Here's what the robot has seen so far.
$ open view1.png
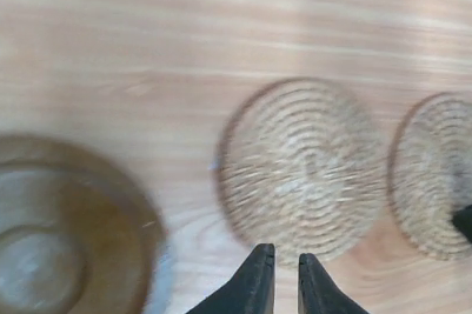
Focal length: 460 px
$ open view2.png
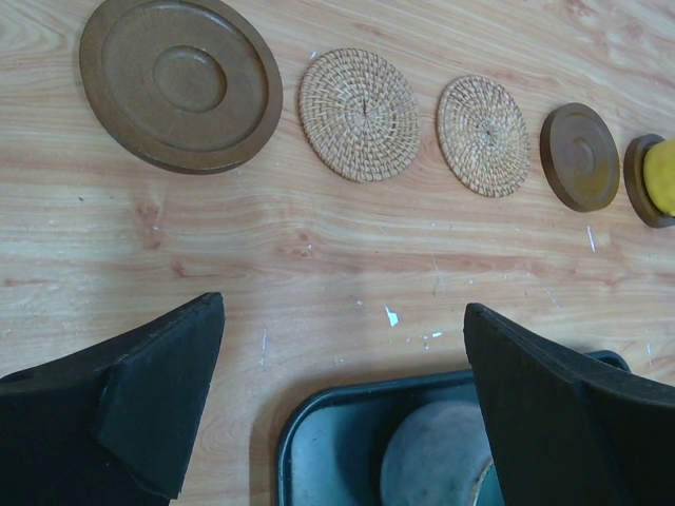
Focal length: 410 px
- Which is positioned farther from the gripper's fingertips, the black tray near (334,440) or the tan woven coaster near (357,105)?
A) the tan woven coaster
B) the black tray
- A) the tan woven coaster
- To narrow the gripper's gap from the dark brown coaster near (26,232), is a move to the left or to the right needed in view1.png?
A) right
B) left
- B) left
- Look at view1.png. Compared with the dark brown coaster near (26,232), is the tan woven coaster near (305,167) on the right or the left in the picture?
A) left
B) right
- B) right
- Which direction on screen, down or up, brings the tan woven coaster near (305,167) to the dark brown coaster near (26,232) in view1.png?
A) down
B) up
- A) down
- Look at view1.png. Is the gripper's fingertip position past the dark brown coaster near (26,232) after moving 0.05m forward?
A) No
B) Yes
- B) Yes
